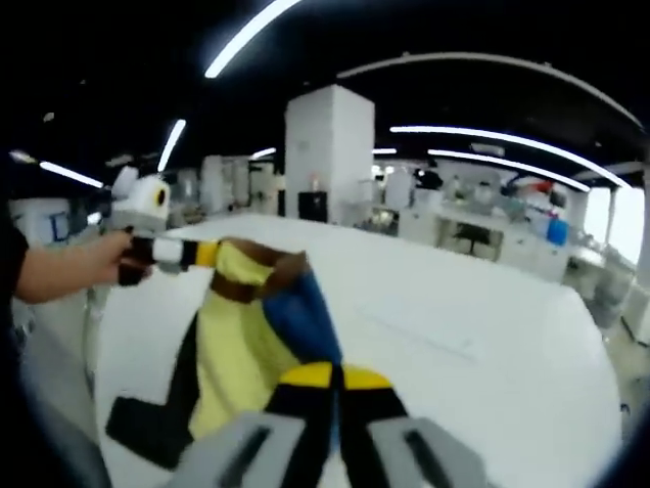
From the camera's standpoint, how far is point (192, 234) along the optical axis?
1.174 m

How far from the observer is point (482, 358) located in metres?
0.262

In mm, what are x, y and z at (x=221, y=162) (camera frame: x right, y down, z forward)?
(-2948, -2387, 5309)

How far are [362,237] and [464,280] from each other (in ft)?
1.787

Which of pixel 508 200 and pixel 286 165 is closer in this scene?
pixel 286 165

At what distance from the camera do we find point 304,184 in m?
3.011

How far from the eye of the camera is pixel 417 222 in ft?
7.136

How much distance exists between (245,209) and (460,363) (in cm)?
654.9

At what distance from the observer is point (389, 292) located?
1.703 ft

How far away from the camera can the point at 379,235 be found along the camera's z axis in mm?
1072

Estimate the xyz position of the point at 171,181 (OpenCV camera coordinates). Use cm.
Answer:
(-404.8, -174.8, 443.9)

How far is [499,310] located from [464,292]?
0.121 m

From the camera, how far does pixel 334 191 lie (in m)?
2.781

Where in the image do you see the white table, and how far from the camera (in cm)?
(486, 336), 31.5 cm

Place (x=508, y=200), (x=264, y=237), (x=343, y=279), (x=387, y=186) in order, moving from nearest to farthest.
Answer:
(x=343, y=279) → (x=264, y=237) → (x=387, y=186) → (x=508, y=200)

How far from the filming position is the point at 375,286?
54.8 centimetres

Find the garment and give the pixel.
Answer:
(237, 346)

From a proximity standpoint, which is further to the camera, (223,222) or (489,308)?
(223,222)

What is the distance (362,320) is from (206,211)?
598.1 cm
